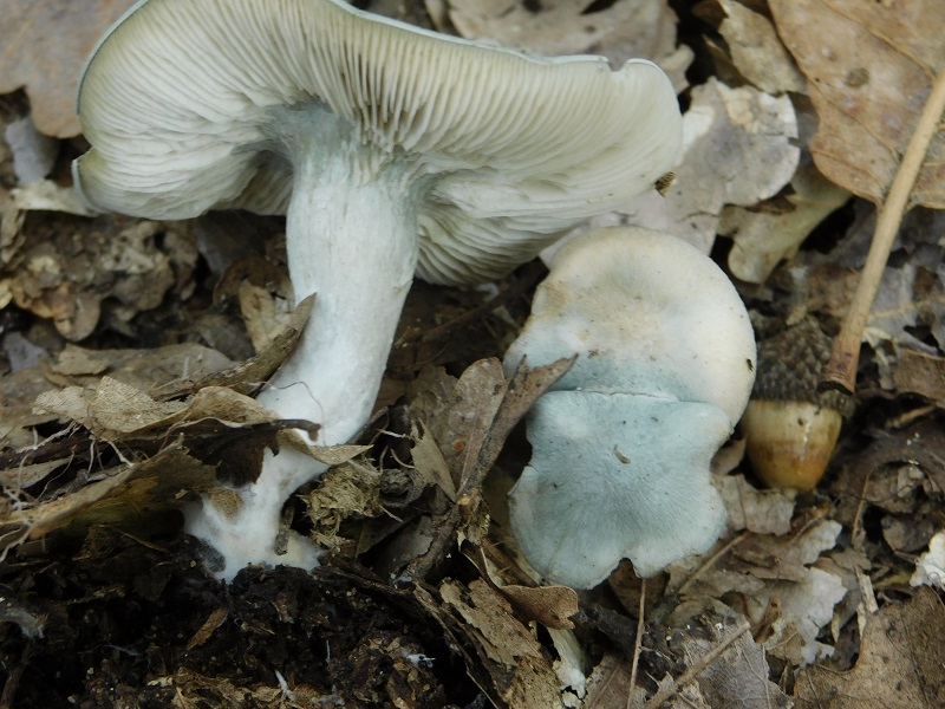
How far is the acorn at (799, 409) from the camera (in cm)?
46.0
